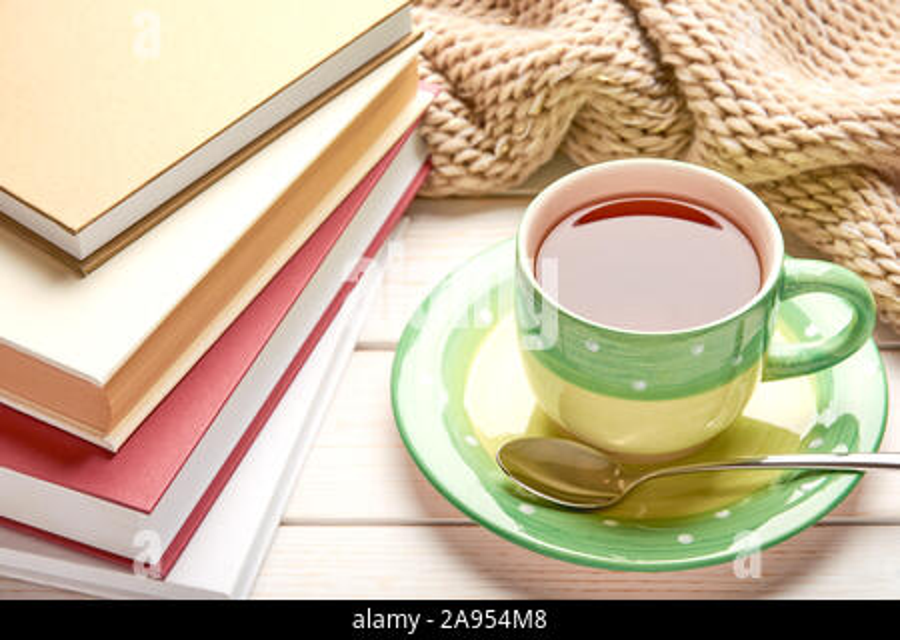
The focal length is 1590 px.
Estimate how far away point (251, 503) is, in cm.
49.7
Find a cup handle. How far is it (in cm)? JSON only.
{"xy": [833, 345], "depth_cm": 49.0}
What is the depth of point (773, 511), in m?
0.477
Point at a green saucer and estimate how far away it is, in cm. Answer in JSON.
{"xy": [661, 513], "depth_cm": 48.7}
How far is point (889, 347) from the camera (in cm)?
54.2
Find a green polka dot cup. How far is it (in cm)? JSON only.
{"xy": [679, 363], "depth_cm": 46.0}
